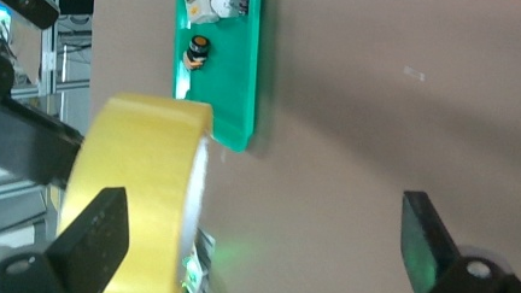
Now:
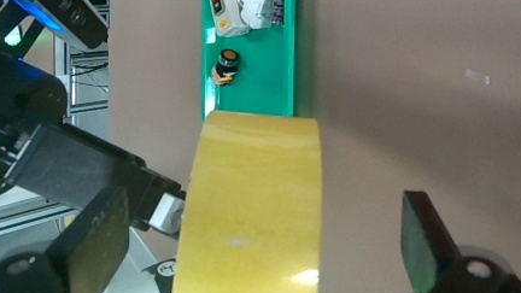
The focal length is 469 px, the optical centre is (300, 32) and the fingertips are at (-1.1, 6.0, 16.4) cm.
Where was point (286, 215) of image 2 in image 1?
[156, 182]
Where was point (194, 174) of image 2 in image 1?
[85, 143]
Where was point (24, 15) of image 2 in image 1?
out of view
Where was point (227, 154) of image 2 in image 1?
[116, 125]
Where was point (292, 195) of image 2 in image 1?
[164, 165]
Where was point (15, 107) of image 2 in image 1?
out of view
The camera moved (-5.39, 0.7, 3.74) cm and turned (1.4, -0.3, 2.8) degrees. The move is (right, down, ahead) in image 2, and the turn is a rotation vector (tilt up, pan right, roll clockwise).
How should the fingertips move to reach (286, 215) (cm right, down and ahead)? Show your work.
Same point in image 1: (156, 182)
Lens distortion: small
Without the rotation = (156, 182) rotated by (-1.4, 0.3, -2.8) degrees = (165, 201)
Shift in x = 165 - 286 = -121 px
Pixels from centre = 165 - 300 = -135 px
Depth = (focal length * move right - pixels from centre * move ahead) / shift = (469 * (-5.39) - (-135) * 3.74) / (-121) = (-2527.91 - (-504.9)) / (-121) = -2023.01 / (-121) = 16.7 cm
Right of the camera = (x - centre x) * depth / focal length = (286 - 300) * 16.7 / 469 = -0.5 cm
Down from the camera = (y - centre y) * depth / focal length = (215 - 32) * 16.7 / 469 = 6.5 cm
From the fingertips = (right, down, depth) - fingertips = (-0.5, 6.5, 16.7) - (-1.1, 6.0, 16.4) = (0.6, 0.5, 0.3) cm
Is that point where the fingertips would close? yes
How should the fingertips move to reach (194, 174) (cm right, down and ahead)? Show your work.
Same point in image 1: (85, 143)
Lens distortion: small
Without the rotation = (85, 143) rotated by (-1.4, 0.3, -2.8) degrees = (93, 165)
Shift in x = 93 - 194 = -101 px
Pixels from centre = 93 - 300 = -207 px
Depth = (focal length * move right - pixels from centre * move ahead) / shift = (469 * (-5.39) - (-207) * 3.74) / (-101) = (-2527.91 - (-774.18)) / (-101) = -1753.73 / (-101) = 17.4 cm
Right of the camera = (x - centre x) * depth / focal length = (194 - 300) * 17.4 / 469 = -3.9 cm
Down from the camera = (y - centre y) * depth / focal length = (174 - 32) * 17.4 / 469 = 5.3 cm
From the fingertips = (right, down, depth) - fingertips = (-3.9, 5.3, 17.4) - (-1.1, 6.0, 16.4) = (-2.8, -0.7, 1.0) cm
Is that point where the fingertips would close? maybe
